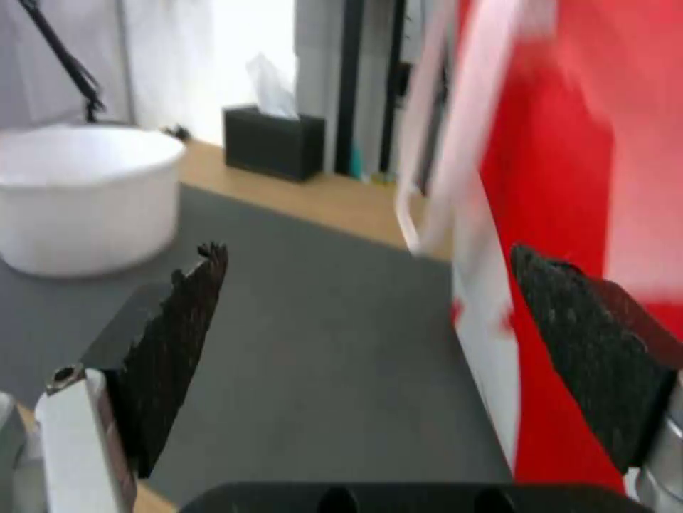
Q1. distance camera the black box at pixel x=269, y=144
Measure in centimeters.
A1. About 75.6 centimeters.

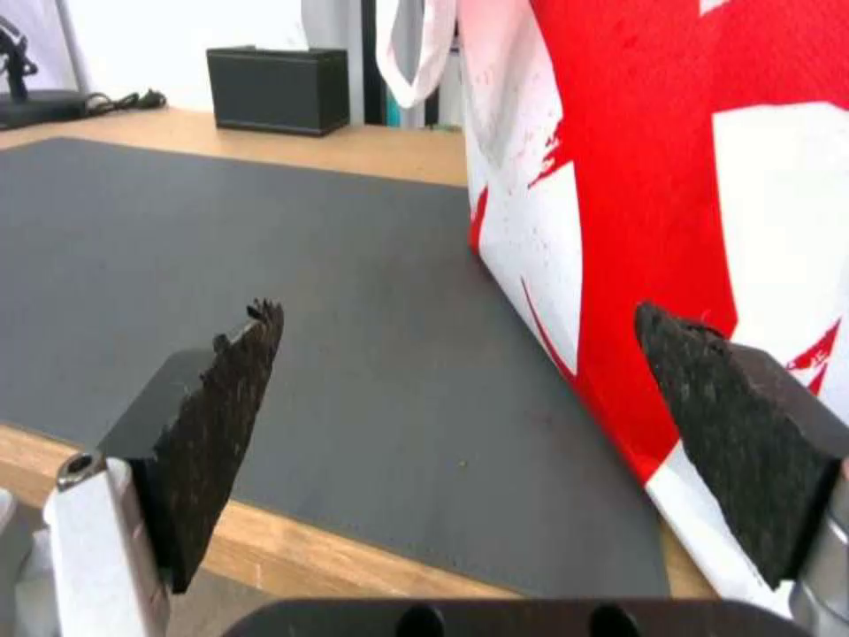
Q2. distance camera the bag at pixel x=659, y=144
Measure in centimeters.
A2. About 15.6 centimeters.

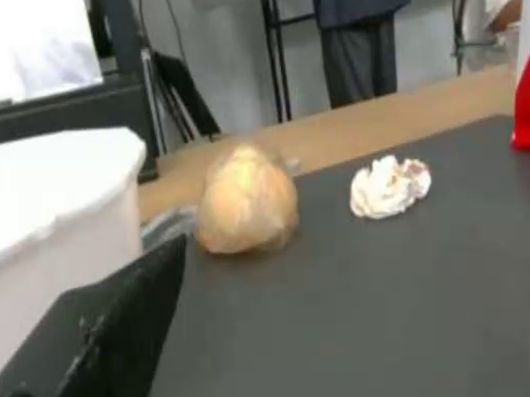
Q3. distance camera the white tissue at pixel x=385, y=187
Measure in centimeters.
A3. About 39.6 centimeters.

